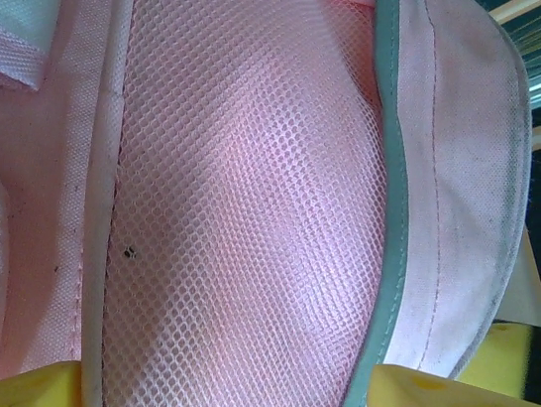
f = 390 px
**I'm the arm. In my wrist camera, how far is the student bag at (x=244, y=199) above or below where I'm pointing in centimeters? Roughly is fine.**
Up: 4 centimeters

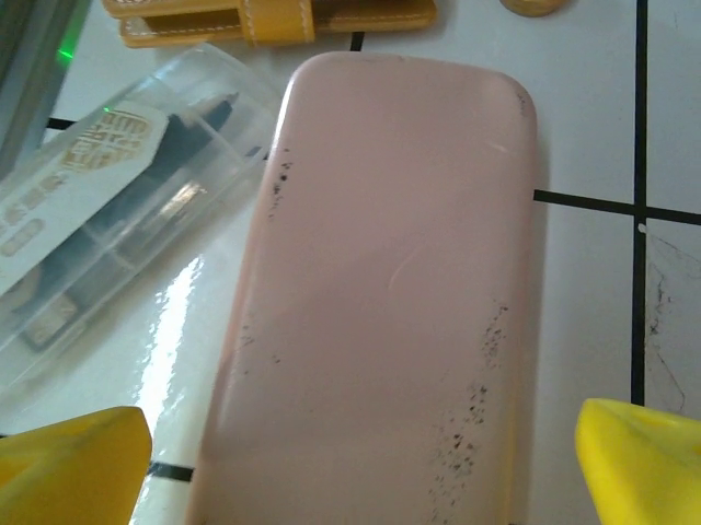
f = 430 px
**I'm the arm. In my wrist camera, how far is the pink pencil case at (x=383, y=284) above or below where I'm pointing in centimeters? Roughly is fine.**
Up: 2 centimeters

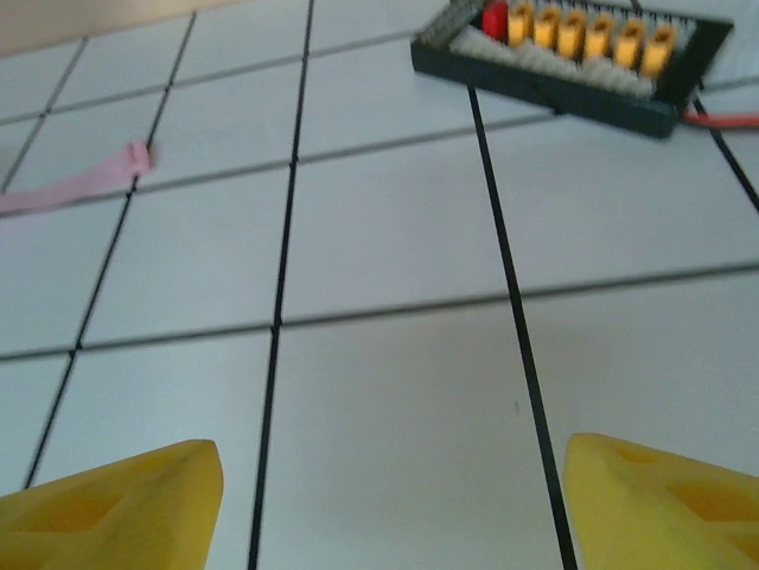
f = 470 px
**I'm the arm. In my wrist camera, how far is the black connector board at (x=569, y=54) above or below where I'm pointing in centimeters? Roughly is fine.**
Up: 7 centimeters

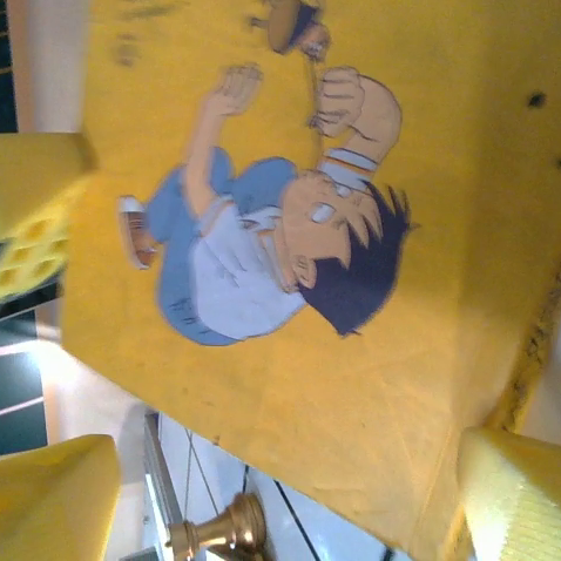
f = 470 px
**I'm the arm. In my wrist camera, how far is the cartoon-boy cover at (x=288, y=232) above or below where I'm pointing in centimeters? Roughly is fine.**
Up: 3 centimeters

